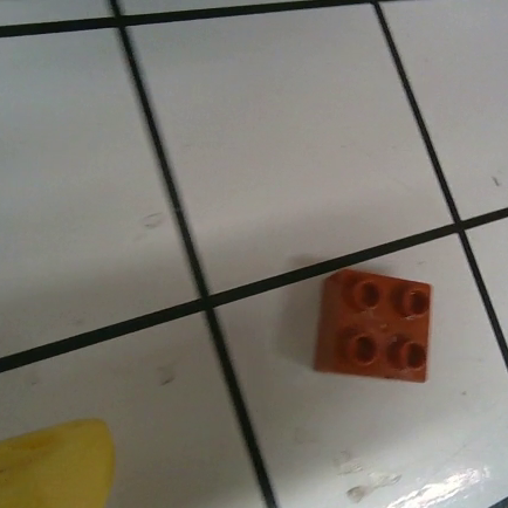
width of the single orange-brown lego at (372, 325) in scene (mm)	35
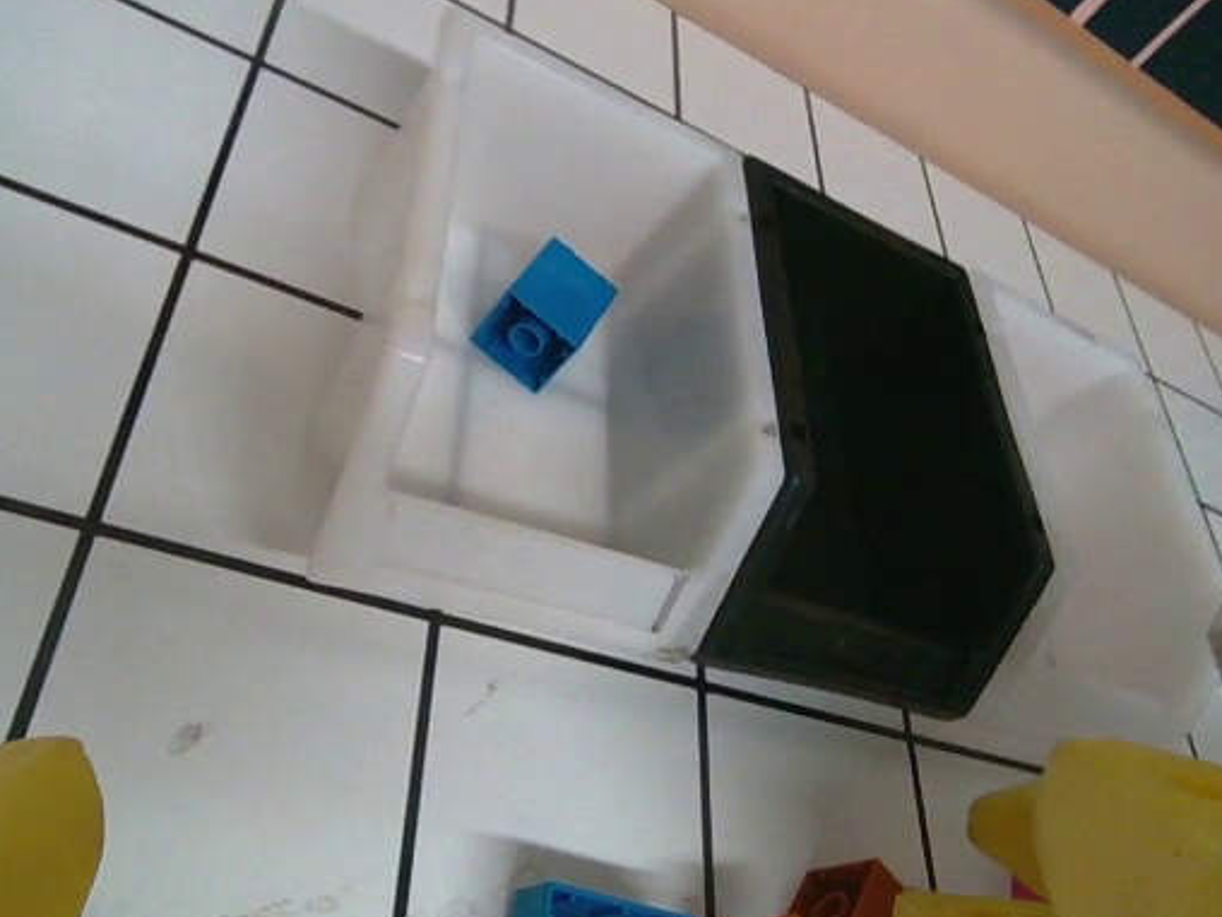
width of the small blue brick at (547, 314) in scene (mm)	32
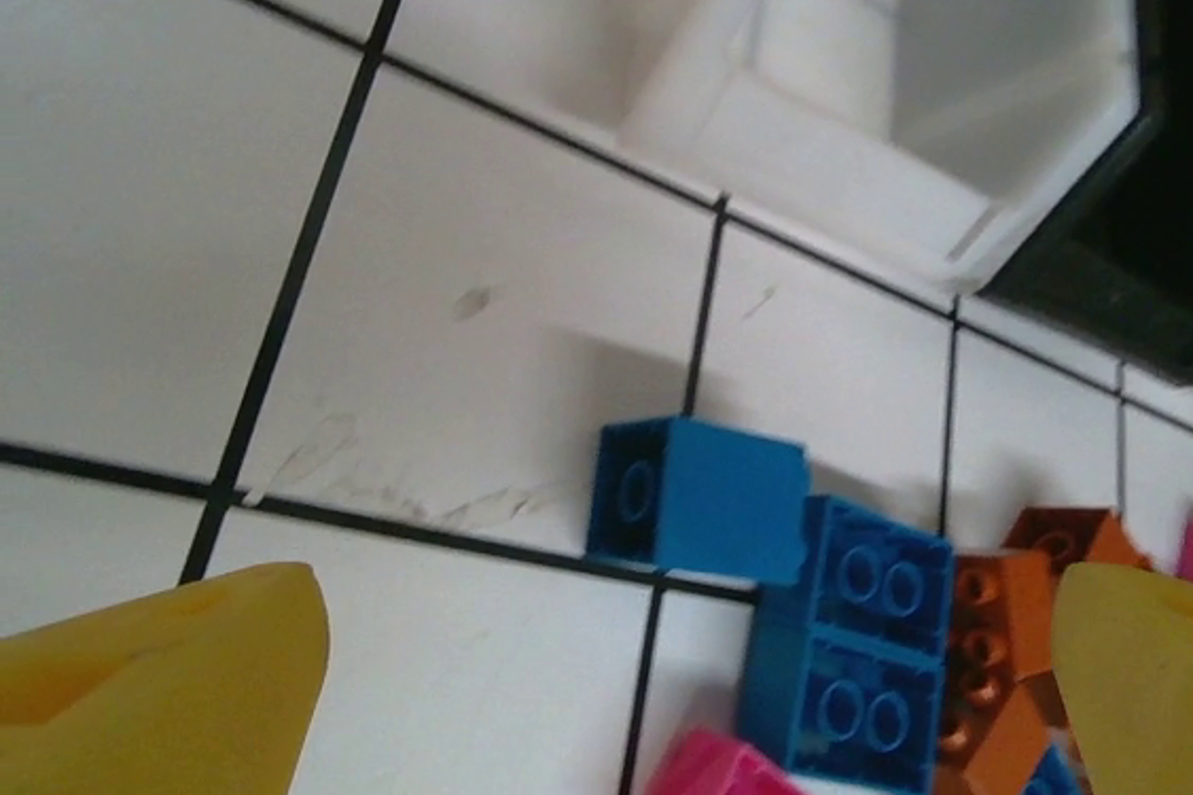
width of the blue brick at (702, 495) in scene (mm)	31
